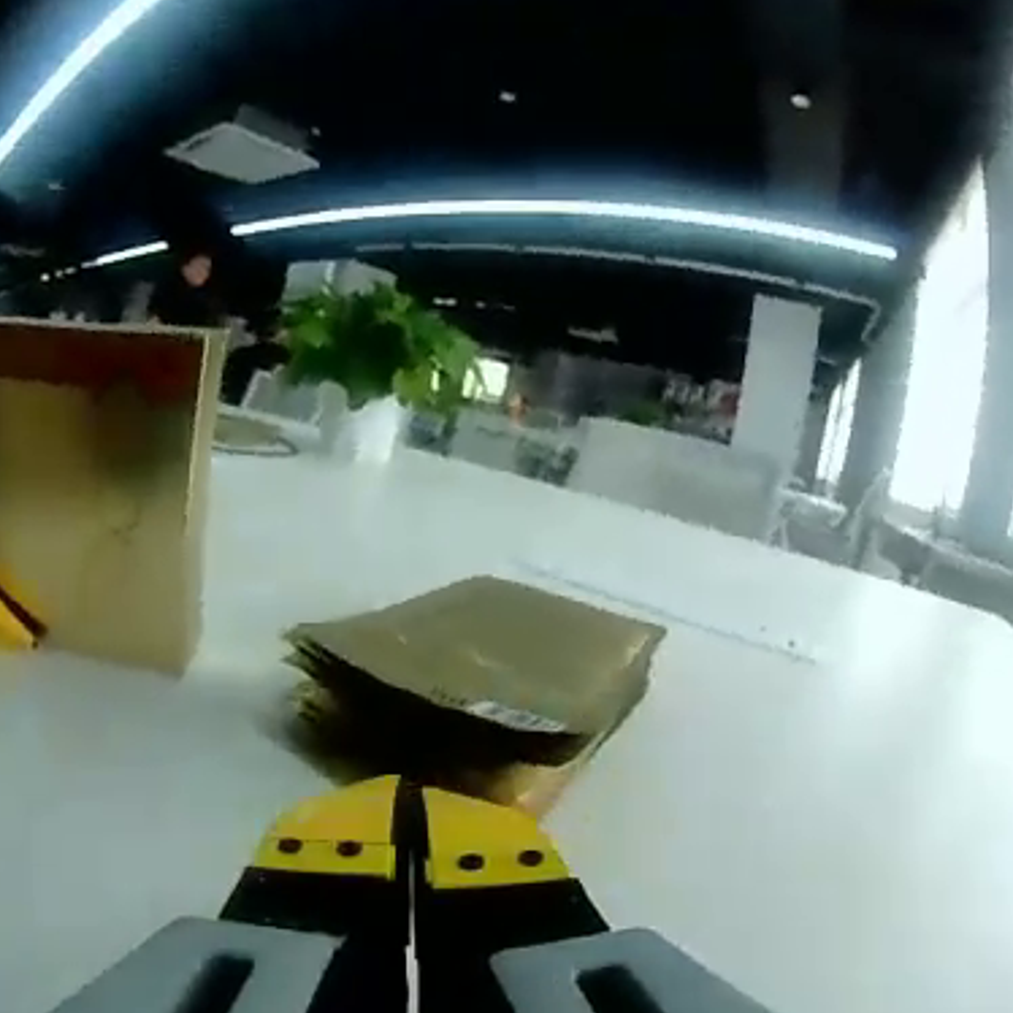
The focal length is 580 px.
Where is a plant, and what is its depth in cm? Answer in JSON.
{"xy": [372, 342], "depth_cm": 90.4}
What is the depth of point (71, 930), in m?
0.098
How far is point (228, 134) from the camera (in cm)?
323.5
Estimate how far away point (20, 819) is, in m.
0.129
